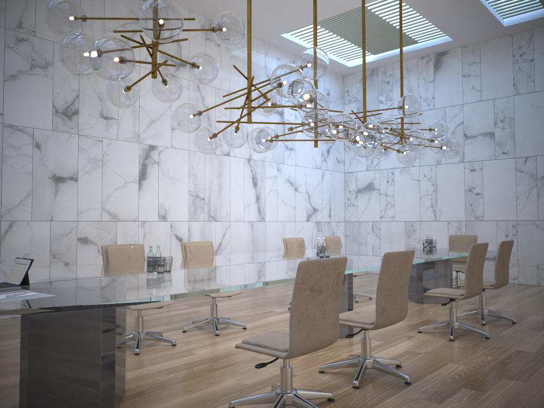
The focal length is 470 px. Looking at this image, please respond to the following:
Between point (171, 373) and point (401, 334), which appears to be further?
point (401, 334)

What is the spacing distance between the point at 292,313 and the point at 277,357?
0.96 ft

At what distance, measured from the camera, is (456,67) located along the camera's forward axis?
10.2 meters

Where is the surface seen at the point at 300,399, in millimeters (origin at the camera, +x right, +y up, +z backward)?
(181, -1222, -2940)

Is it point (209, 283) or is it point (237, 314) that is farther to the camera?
point (237, 314)

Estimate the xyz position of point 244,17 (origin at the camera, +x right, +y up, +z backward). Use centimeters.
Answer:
(-50, 343, -866)

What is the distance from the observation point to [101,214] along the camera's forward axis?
7041mm

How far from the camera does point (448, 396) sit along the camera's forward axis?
10.7 ft

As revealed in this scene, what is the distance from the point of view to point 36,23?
6.41m

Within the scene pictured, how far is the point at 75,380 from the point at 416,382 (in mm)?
2406

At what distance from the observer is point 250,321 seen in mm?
5800

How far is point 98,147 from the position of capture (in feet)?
23.1

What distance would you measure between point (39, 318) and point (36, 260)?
3.90 metres

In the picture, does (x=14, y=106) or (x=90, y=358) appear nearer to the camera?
(x=90, y=358)

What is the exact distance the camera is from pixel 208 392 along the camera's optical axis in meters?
3.37

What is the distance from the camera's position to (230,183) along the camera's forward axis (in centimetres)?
903

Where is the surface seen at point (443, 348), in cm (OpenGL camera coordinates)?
(166, -139, -454)

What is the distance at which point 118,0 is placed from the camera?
7349mm

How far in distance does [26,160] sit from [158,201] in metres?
2.13

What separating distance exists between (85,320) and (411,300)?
18.4ft

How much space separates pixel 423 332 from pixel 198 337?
2445 millimetres

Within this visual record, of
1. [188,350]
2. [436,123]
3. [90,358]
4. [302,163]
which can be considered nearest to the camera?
[90,358]

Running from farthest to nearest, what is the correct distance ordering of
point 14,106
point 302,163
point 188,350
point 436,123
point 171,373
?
point 302,163, point 436,123, point 14,106, point 188,350, point 171,373
